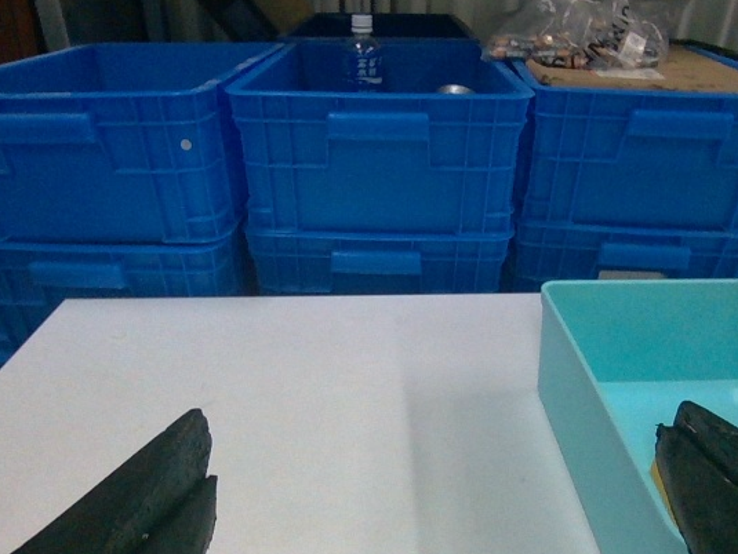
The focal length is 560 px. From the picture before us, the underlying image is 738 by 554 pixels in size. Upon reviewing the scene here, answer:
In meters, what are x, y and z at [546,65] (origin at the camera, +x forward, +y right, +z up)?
(0.739, 0.237, 0.282)

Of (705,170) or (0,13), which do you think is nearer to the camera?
(705,170)

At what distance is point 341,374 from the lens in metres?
0.498

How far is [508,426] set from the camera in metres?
0.434

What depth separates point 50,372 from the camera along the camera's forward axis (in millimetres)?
511

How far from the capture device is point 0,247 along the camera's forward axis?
61.2cm

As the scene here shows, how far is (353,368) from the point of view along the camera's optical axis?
0.506 metres

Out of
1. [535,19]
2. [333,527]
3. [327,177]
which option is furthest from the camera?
[535,19]

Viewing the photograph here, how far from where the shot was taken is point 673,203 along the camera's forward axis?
62.9 cm

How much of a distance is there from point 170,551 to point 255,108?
53.6 cm

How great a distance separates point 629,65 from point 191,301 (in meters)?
0.647

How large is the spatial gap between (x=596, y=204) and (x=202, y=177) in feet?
1.434

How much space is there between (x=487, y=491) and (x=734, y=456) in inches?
12.71

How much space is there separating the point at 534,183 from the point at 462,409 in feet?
1.004

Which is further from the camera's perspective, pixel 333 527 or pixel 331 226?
pixel 331 226

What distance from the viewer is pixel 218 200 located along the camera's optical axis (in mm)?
598

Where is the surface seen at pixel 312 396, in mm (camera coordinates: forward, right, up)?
(475, -48, -102)

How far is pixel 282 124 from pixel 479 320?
283mm

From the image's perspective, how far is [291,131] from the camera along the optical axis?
0.578 meters

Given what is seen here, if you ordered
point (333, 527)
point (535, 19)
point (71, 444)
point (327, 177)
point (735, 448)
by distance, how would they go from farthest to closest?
point (535, 19) > point (327, 177) > point (71, 444) > point (333, 527) > point (735, 448)

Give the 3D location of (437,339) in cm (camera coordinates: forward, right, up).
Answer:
(54.1, 6.7, -6.2)

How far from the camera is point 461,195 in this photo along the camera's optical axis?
0.605m
